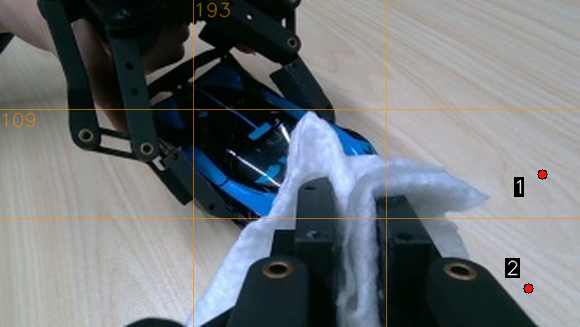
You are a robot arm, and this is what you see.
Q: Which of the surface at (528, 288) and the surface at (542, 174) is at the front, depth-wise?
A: the surface at (528, 288)
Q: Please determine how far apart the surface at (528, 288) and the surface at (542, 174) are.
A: roughly 60 mm
